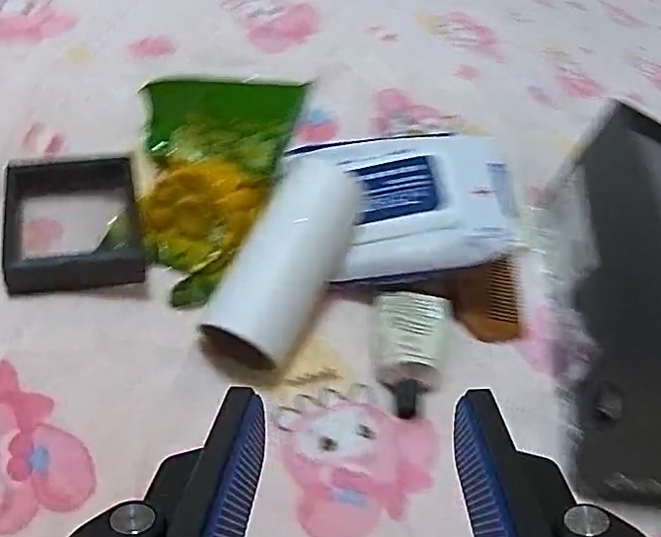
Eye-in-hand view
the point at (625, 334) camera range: 11 in.
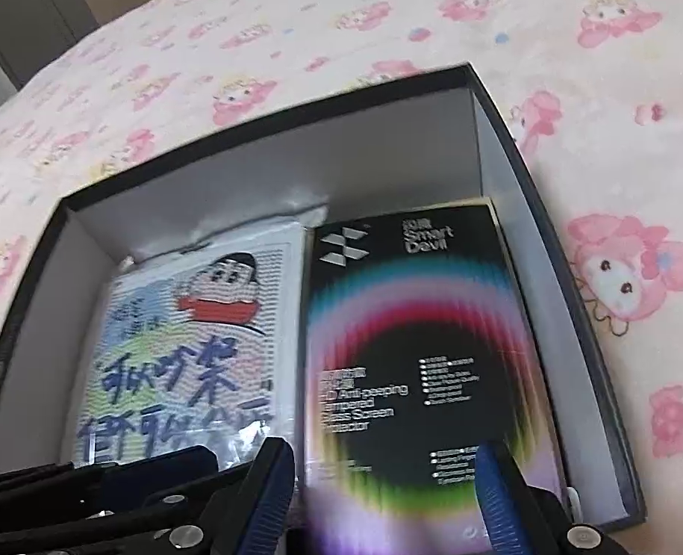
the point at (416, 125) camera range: 10 in.
